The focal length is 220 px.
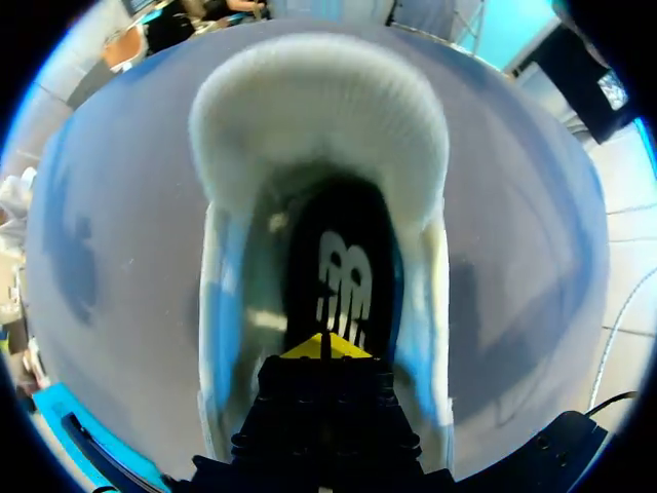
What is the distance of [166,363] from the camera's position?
130 millimetres

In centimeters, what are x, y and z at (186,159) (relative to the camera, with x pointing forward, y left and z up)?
(13.8, 11.4, 7.4)

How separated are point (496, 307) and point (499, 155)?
0.148 m

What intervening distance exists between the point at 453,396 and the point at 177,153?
0.321 m

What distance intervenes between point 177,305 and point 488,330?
25.6 cm

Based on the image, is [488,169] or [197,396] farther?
[488,169]

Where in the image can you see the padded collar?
[319, 98]

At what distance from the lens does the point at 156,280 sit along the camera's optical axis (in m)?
0.133

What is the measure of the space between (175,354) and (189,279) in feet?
0.226

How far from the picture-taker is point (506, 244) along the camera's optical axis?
0.146 metres

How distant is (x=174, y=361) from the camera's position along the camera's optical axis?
0.429ft

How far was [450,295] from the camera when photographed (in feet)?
0.466

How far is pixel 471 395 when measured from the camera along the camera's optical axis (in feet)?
0.454

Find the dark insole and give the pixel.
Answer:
(339,271)

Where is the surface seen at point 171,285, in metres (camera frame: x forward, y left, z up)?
(0.134, 0.118, -0.026)

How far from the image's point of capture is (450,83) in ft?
0.501

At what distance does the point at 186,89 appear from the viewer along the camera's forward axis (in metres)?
0.140
